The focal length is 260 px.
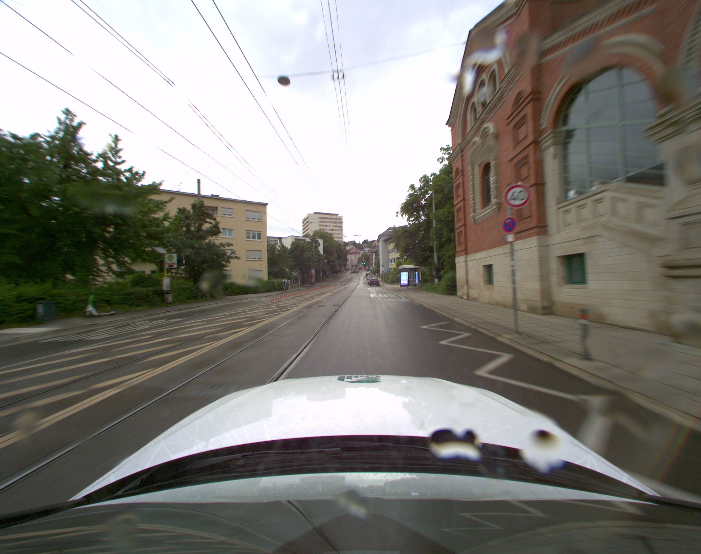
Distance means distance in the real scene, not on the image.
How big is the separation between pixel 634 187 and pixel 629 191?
22 centimetres

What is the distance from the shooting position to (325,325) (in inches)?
342

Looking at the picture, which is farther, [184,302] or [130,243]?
[184,302]

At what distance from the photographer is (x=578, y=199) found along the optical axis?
7.66 meters

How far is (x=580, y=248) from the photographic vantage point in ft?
24.8

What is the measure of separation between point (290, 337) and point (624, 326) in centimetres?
824

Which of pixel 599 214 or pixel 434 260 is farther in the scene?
pixel 434 260

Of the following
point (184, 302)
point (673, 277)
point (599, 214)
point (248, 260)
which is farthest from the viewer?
point (248, 260)

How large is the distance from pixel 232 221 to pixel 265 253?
5.95m

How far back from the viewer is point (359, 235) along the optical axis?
999 inches

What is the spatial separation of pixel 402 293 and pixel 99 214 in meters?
20.5

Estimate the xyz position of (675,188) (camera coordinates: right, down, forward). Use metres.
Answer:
(6.42, -1.72, 5.27)

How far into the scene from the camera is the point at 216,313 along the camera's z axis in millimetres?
13157

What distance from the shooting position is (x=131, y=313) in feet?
43.8

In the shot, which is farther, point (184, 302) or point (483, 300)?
point (184, 302)

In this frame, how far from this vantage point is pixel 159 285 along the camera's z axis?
18.6 meters

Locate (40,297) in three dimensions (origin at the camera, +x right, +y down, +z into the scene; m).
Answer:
(-13.47, 0.92, 11.23)

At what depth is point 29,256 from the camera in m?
13.0

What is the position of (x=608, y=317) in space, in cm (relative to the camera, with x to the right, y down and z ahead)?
(652, 108, 677)

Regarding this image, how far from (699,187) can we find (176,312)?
19818 millimetres

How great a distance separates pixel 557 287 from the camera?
849 cm

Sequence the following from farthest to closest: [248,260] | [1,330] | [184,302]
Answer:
[248,260] → [184,302] → [1,330]

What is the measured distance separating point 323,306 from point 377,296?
292 inches
